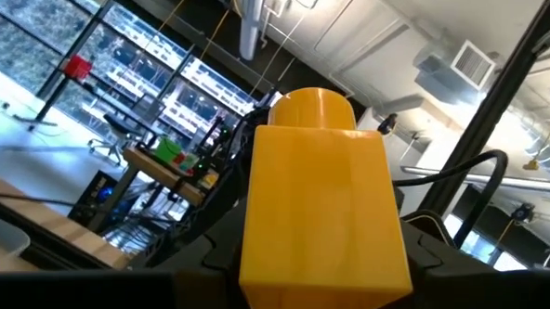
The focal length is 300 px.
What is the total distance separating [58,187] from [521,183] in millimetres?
4456

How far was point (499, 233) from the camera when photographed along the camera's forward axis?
4.356 metres

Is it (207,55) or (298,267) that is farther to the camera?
(207,55)

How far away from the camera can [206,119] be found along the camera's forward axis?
4423 millimetres

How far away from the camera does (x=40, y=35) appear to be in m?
4.231

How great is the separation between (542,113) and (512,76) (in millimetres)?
3018

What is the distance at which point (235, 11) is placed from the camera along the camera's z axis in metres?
4.337

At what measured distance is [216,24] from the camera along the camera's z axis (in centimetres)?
445.1

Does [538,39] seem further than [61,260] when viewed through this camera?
Yes

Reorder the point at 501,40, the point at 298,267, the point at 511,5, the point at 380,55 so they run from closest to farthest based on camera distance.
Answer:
the point at 298,267 < the point at 511,5 < the point at 501,40 < the point at 380,55

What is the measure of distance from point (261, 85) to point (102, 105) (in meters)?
2.286

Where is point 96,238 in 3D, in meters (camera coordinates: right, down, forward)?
(-0.381, 0.180, 0.637)

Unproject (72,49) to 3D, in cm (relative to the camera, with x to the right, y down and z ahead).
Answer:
(-284.9, -148.1, 424.5)

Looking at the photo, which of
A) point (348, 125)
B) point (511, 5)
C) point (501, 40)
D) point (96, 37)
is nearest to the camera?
point (348, 125)

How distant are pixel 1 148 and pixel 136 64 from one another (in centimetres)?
205.7

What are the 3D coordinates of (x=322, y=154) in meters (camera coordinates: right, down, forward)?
(0.012, 0.000, 0.077)

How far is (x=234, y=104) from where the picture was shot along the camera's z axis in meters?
4.472

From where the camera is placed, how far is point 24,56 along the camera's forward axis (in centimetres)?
419.6

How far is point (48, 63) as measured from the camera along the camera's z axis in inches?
166.03

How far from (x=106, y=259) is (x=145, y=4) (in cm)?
514.2

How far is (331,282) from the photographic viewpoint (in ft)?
0.203

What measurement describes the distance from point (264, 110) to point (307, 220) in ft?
1.328

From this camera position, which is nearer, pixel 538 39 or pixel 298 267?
pixel 298 267
